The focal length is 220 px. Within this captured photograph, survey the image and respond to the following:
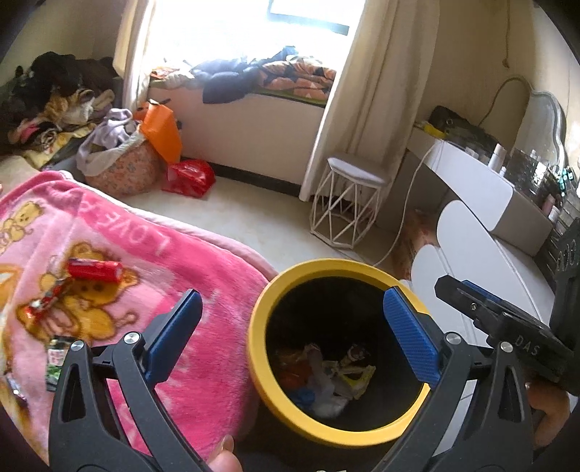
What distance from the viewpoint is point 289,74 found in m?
1.108

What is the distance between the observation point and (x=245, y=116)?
1289 millimetres

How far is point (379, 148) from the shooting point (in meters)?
1.177

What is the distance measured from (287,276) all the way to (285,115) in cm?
122.6

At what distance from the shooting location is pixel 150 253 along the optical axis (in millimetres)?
291

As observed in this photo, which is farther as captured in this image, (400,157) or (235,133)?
(235,133)

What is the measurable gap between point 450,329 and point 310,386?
0.428 metres

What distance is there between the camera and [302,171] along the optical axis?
145.1 centimetres

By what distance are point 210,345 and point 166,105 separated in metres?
1.706

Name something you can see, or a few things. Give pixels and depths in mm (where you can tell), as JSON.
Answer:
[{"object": "pink blanket", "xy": [109, 236], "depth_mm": 279}, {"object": "dressing table", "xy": [489, 203]}, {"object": "laundry basket", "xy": [120, 167], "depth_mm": 1005}, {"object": "white wire stool", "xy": [352, 203]}, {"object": "red wrapper", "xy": [95, 271]}, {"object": "green packet", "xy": [56, 358]}]

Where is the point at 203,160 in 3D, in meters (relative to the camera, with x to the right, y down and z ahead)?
(-0.637, -0.526, 1.511)

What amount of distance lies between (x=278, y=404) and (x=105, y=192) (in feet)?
4.937

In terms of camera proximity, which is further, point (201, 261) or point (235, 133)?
point (235, 133)

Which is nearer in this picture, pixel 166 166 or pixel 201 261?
pixel 201 261

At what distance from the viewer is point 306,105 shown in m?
1.187

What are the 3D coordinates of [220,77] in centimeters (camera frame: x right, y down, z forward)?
(-43.7, -96.6, 111.7)

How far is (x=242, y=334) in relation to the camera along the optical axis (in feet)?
0.797

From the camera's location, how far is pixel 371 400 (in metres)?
0.291
